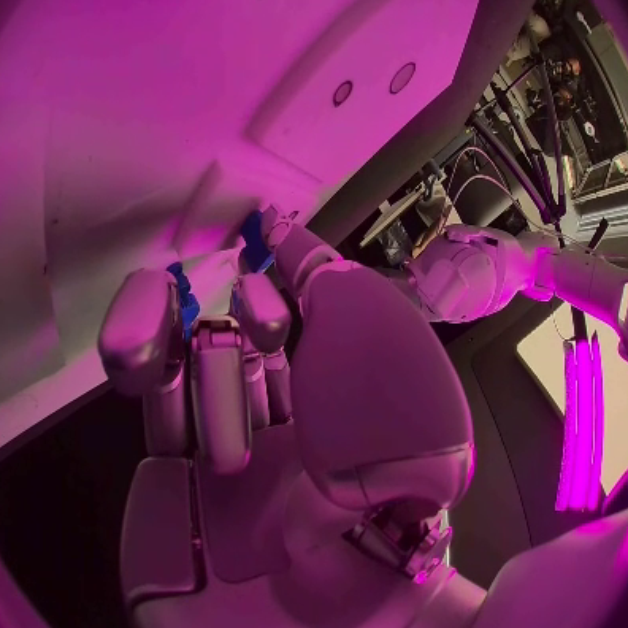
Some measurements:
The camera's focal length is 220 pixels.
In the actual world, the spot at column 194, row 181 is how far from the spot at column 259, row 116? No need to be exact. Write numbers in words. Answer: four centimetres
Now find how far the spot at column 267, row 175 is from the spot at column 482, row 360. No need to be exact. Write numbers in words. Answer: two hundred fifty-three centimetres
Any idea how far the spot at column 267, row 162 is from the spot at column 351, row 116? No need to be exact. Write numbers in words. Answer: five centimetres
